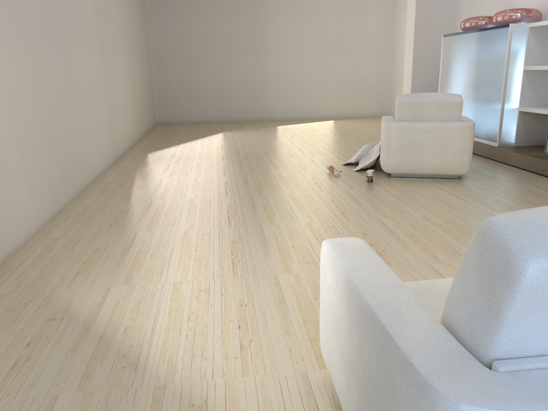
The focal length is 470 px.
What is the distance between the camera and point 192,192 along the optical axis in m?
4.53

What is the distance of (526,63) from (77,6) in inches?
196

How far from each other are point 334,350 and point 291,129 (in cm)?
804

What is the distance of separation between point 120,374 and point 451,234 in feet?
7.68

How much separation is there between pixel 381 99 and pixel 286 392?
10.2 meters

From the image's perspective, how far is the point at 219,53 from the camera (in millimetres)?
10416

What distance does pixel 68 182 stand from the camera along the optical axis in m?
4.24

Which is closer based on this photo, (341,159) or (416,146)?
(416,146)

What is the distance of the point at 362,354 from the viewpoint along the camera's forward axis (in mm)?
1173

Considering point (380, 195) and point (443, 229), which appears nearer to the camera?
point (443, 229)

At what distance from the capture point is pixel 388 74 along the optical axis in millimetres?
10979

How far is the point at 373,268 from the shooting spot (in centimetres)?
129

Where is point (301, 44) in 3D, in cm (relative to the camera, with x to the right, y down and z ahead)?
(61, -358, 1057)

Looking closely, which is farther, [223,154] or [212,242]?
[223,154]

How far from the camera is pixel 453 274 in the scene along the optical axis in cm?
262

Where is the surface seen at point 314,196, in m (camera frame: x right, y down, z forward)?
(0.36, -0.08, 4.28)

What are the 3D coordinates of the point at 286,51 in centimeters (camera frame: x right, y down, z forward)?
(28, -343, 1057)

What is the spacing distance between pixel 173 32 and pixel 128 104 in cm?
359

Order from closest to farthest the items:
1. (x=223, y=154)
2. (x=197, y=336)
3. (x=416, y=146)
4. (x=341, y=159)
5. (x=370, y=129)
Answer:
(x=197, y=336)
(x=416, y=146)
(x=341, y=159)
(x=223, y=154)
(x=370, y=129)

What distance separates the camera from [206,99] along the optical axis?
1064 centimetres

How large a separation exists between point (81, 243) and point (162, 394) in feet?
6.01

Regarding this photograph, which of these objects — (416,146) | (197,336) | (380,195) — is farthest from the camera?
(416,146)

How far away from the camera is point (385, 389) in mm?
1020
